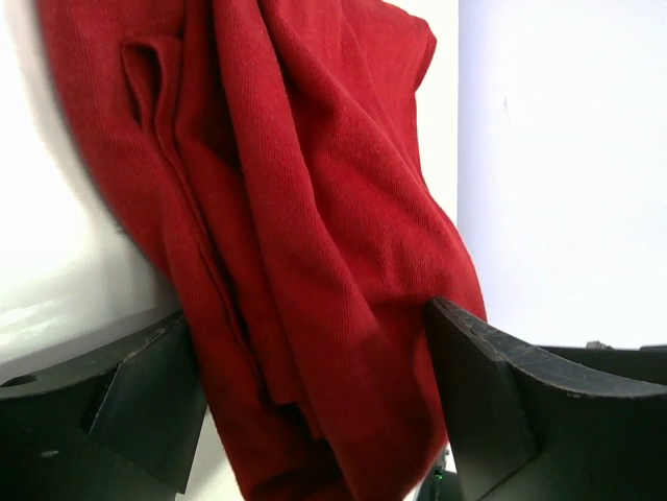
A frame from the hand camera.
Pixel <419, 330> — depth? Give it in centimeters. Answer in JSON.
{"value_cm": 13.8}

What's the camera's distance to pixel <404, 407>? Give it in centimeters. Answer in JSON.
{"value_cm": 12.3}

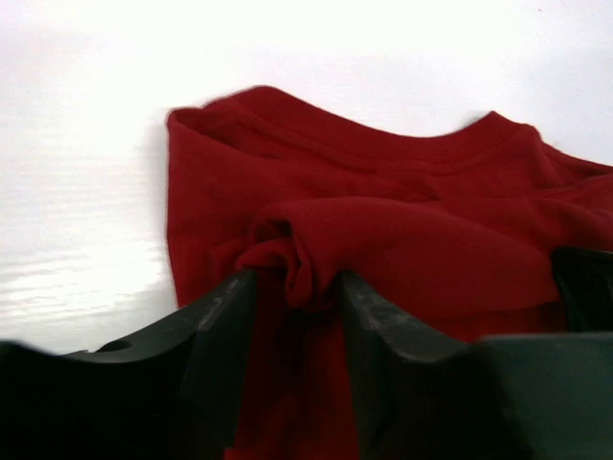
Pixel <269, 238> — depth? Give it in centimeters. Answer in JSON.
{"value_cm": 15.5}

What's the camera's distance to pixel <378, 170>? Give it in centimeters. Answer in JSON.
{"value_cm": 19.6}

